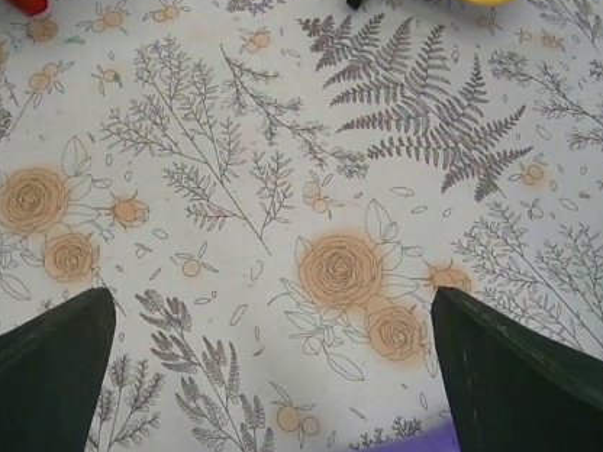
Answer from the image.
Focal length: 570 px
What is the distance between the camera and the surface at (344, 120) (cm)? A rough figure will do. Return JSON. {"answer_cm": 33}
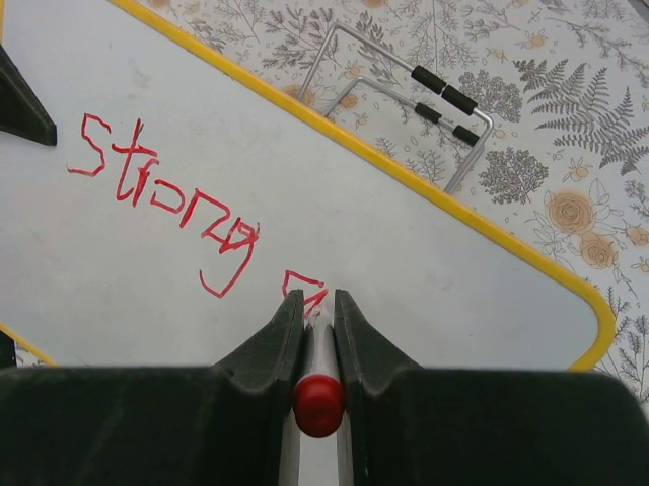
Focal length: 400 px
What is the distance between the camera and the surface at (105, 52) (cm)? A rough figure will do. Return JSON. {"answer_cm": 20}
